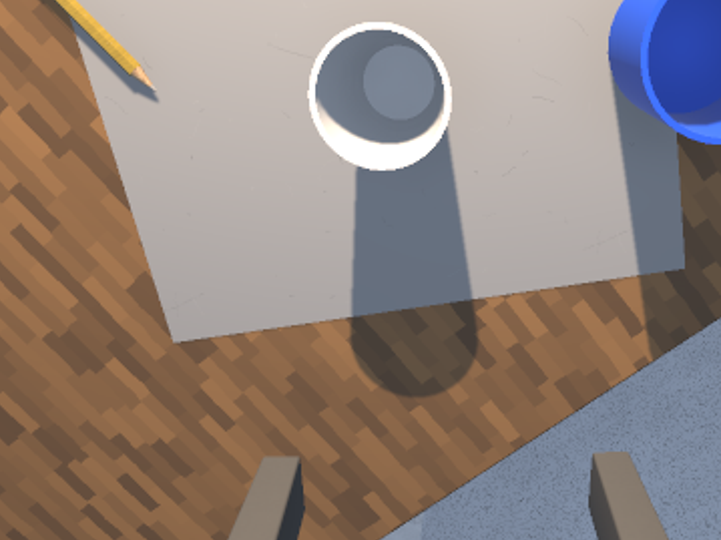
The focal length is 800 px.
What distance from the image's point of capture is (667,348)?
48.6 cm

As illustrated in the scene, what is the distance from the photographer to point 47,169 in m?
0.511

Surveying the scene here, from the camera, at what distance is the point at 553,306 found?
1.606ft

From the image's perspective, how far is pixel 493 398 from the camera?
51.4 cm

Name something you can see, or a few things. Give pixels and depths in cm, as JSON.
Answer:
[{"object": "cup", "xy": [380, 95], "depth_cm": 46.3}]

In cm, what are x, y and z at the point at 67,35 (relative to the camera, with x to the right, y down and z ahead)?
(-16.2, -13.0, 48.5)

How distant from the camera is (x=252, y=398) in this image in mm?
539

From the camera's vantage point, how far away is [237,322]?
1.716 feet

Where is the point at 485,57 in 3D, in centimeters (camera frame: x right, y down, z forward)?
(7.0, -11.9, 45.2)

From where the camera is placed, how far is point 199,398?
54.4 cm

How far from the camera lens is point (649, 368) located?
1.069 m
